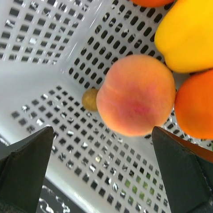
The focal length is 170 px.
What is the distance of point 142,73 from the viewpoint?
0.493ft

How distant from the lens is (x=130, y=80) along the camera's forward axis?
152 mm

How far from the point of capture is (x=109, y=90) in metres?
0.16

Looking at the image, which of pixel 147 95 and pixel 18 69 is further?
pixel 18 69

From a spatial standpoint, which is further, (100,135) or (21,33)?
(100,135)

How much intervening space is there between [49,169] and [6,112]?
66 millimetres

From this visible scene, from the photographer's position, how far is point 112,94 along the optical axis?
15.8 centimetres

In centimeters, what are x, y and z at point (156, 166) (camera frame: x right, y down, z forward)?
(6.3, 7.6, 21.9)

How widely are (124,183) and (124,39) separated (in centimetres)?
15.8

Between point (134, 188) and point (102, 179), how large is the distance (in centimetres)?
3.9

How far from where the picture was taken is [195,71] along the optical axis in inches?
6.15

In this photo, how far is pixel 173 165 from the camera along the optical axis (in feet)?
0.35

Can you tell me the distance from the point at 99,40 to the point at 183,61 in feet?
0.34

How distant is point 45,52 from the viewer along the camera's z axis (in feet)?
0.65

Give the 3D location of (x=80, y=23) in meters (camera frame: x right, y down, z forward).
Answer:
(-0.030, -0.097, 0.202)

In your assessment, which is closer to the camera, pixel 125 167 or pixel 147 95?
pixel 147 95

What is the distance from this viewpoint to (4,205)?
77 mm
